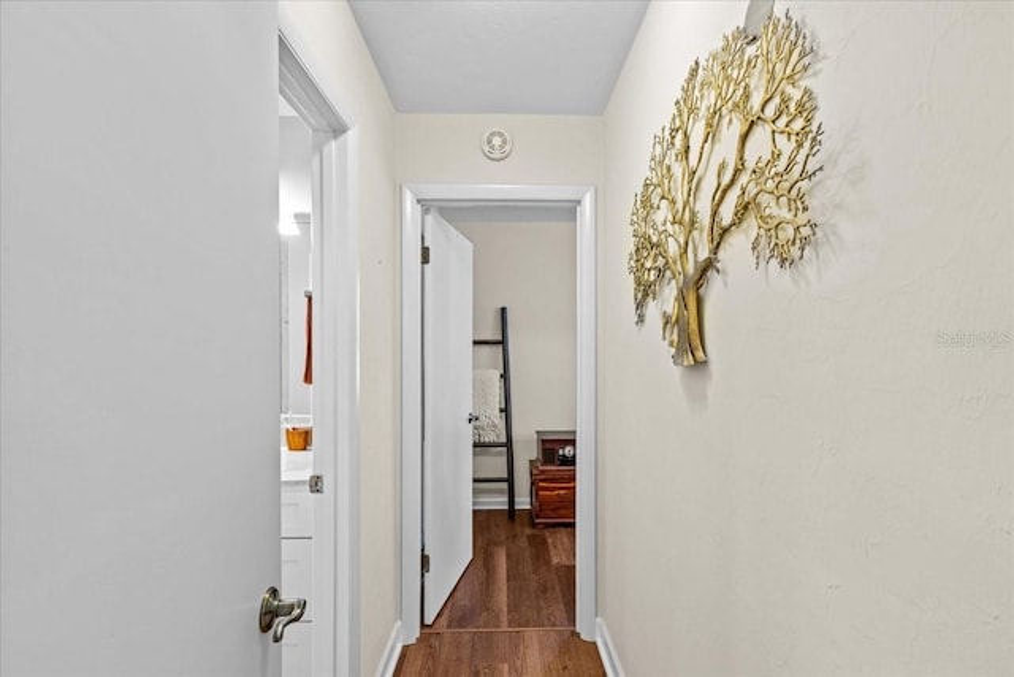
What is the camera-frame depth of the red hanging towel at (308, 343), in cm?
277.7
